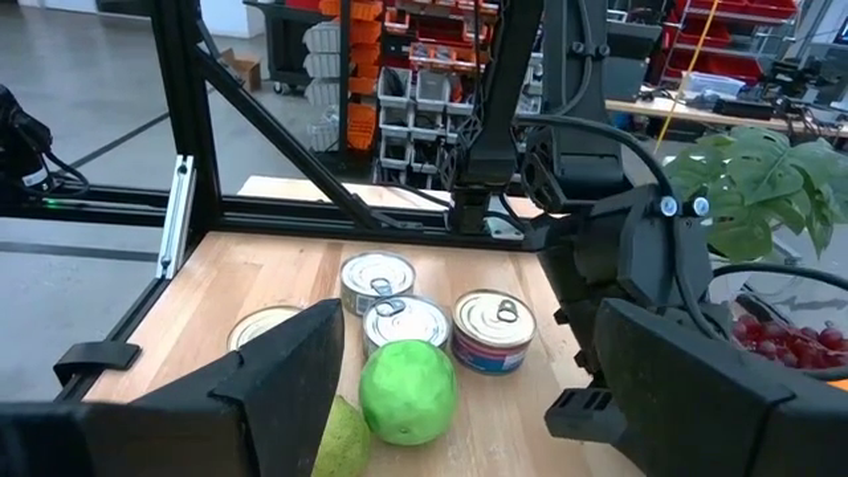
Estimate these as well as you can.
Prompt: fingers to the round green fruit located at (407, 382) how far
Options: 0.44 meters | 0.22 meters
Response: 0.22 meters

